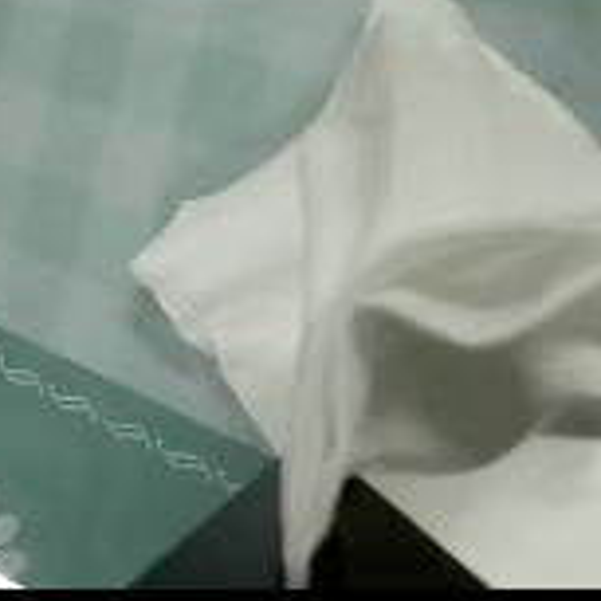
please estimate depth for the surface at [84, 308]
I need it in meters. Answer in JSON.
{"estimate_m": 0.434}
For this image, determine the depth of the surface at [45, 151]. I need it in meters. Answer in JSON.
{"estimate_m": 0.449}
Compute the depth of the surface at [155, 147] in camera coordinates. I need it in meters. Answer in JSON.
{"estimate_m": 0.415}
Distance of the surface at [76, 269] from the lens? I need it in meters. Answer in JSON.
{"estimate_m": 0.436}
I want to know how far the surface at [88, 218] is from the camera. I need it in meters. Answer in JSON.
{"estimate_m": 0.434}
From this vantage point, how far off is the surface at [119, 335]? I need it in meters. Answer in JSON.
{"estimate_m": 0.423}
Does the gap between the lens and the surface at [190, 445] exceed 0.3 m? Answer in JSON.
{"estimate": true}
